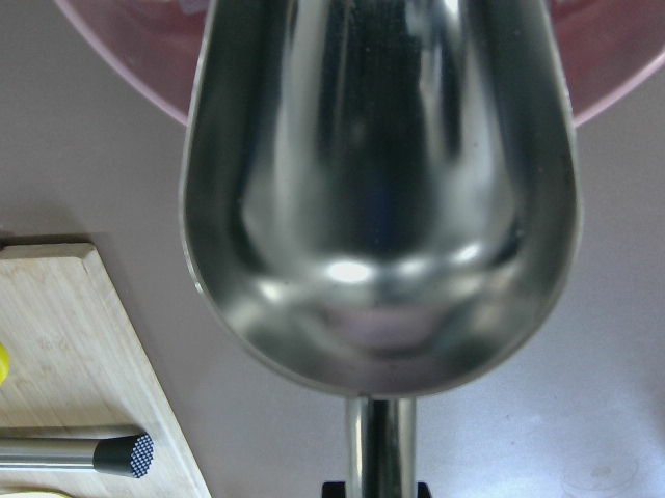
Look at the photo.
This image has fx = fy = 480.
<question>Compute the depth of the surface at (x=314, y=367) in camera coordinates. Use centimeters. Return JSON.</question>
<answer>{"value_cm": 13.9}</answer>
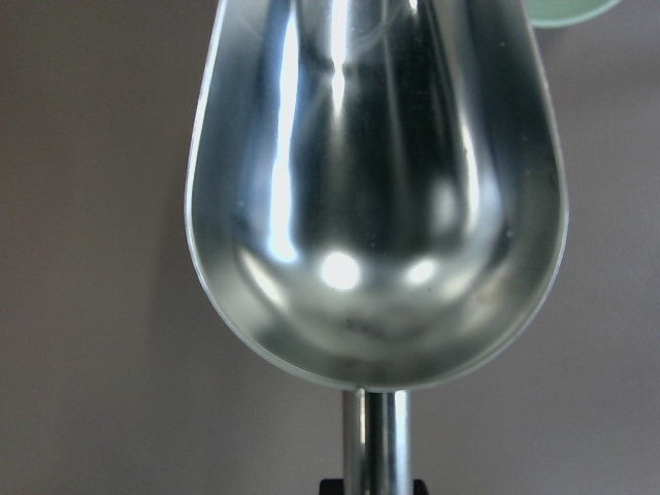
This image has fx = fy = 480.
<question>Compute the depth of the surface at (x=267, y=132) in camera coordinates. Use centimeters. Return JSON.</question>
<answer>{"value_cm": 13.9}</answer>
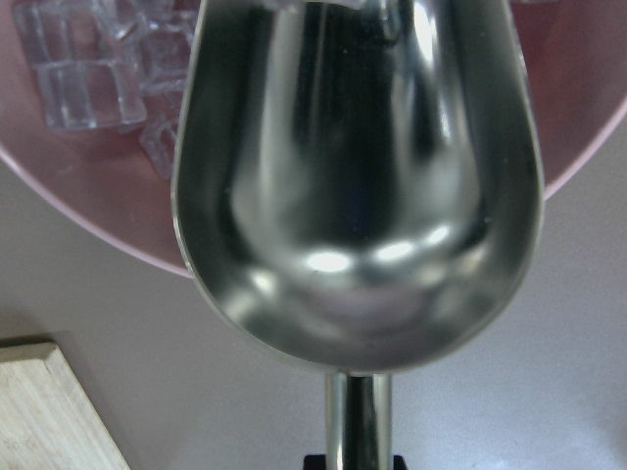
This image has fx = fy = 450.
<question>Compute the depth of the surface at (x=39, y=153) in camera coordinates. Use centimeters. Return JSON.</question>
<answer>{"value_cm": 13.4}</answer>
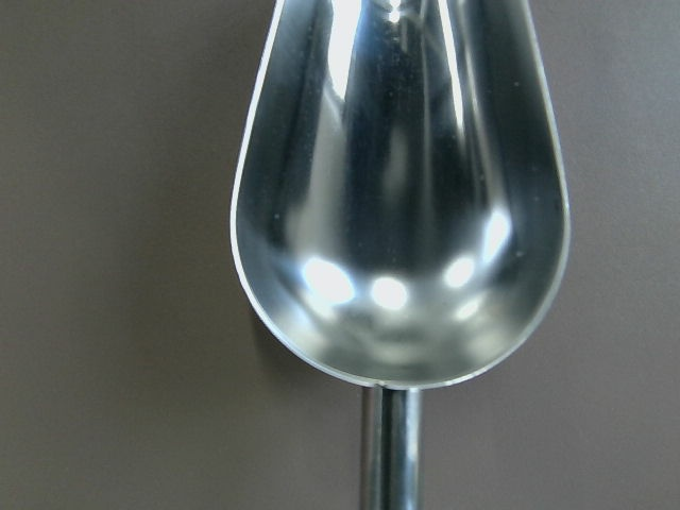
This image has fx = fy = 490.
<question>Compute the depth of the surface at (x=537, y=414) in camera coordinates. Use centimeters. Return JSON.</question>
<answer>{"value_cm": 19.1}</answer>
